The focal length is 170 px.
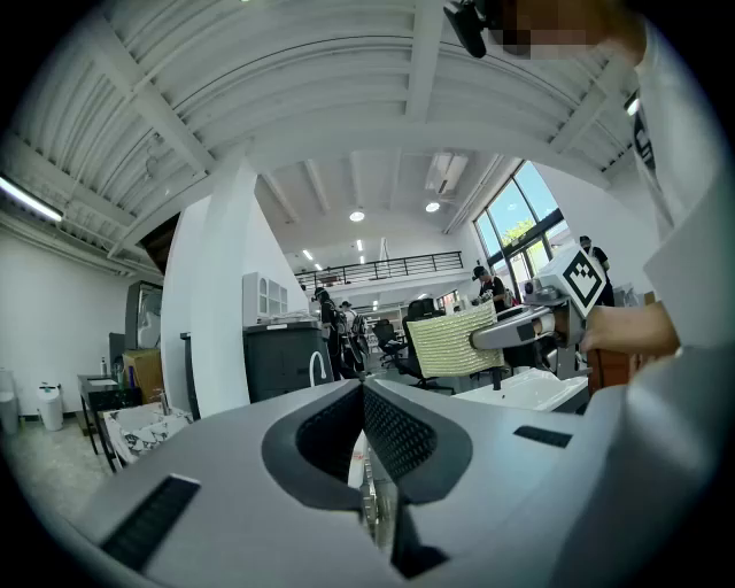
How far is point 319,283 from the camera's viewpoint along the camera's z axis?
6702 mm

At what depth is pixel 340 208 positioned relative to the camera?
6.222m

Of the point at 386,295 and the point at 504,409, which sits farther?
the point at 386,295

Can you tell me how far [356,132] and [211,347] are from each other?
1.691 m

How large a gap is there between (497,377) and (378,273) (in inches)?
241.14

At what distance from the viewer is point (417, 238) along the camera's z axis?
21.688ft

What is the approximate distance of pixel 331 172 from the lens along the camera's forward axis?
4.622 metres

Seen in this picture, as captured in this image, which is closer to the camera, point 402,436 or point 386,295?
point 402,436

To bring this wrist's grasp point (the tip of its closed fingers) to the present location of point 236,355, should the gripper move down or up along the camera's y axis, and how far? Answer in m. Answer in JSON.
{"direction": "down", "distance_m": 0.315}

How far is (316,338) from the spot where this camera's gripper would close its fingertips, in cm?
106.5

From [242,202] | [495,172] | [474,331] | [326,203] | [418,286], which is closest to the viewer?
[474,331]

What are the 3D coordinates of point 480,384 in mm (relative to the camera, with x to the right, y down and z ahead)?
(1462, 1144, 1776)

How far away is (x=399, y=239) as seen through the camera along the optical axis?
657.1 cm

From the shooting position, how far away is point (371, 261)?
682.6cm

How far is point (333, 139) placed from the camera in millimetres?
1057

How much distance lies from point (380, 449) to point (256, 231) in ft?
10.830

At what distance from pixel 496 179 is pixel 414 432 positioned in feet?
19.870

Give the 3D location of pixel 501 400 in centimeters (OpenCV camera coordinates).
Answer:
(64.1, 50.1, 60.2)

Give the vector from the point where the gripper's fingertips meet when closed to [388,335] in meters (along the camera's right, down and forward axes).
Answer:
(0.582, 0.965, 3.888)

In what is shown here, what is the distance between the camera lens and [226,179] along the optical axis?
930 millimetres

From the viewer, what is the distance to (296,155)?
1.135m

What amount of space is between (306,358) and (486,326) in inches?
41.32

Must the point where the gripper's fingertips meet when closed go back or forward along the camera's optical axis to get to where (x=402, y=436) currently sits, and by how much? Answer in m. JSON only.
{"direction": "back", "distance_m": 0.047}

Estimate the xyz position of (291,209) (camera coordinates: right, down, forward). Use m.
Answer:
(-2.594, -2.990, 5.563)

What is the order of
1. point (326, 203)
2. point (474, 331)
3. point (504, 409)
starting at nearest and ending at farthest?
point (504, 409) < point (474, 331) < point (326, 203)

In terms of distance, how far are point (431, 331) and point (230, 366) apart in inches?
42.09
